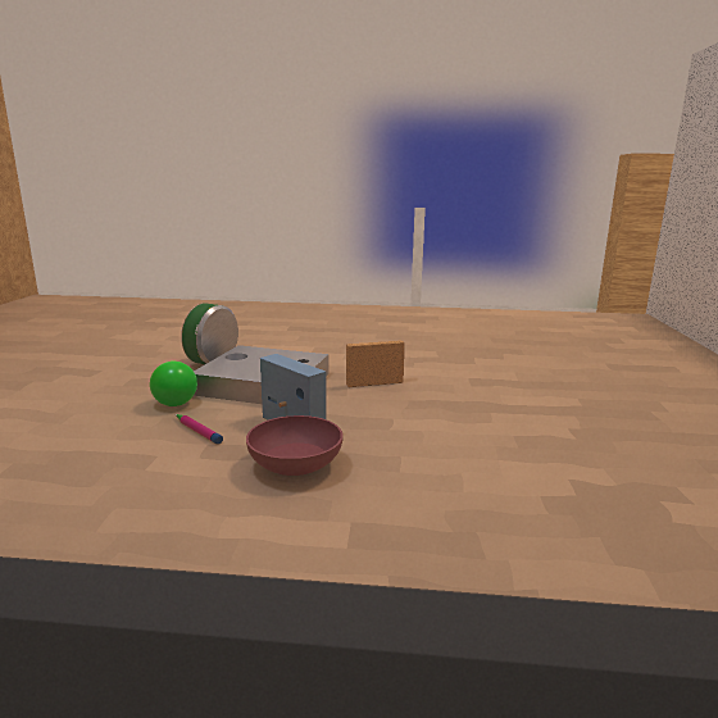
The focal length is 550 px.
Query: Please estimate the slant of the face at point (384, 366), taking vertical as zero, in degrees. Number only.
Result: 0
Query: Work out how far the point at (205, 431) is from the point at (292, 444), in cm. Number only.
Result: 9.3
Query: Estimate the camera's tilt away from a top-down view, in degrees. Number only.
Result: 72
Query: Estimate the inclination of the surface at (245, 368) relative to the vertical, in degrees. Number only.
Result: 90
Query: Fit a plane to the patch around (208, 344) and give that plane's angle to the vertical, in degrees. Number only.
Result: 0
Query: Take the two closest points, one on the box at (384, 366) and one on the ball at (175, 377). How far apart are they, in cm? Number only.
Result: 18.2
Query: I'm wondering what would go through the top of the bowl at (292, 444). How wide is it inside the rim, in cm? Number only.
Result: 8.3
